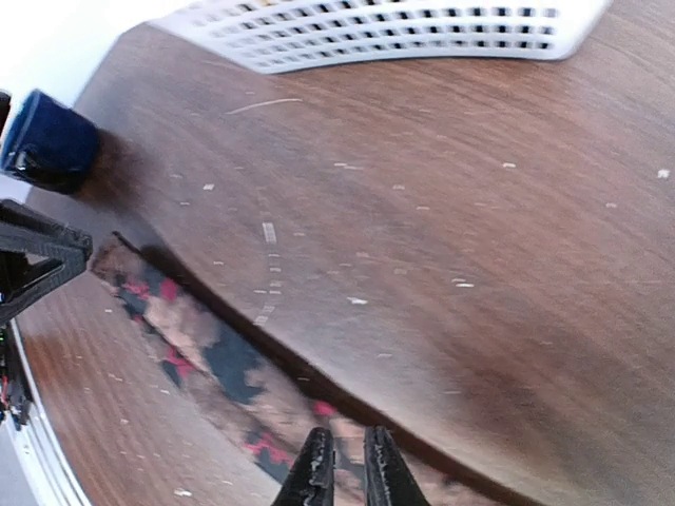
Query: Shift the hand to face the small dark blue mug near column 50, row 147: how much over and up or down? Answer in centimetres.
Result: left by 26.4 cm, up by 7.8 cm
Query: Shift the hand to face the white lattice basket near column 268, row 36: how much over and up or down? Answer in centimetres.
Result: left by 3.9 cm, up by 12.4 cm
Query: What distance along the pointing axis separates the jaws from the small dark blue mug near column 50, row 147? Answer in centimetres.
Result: approximately 19.2 cm
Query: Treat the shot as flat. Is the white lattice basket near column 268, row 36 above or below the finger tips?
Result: above
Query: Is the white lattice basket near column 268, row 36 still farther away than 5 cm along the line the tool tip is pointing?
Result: yes
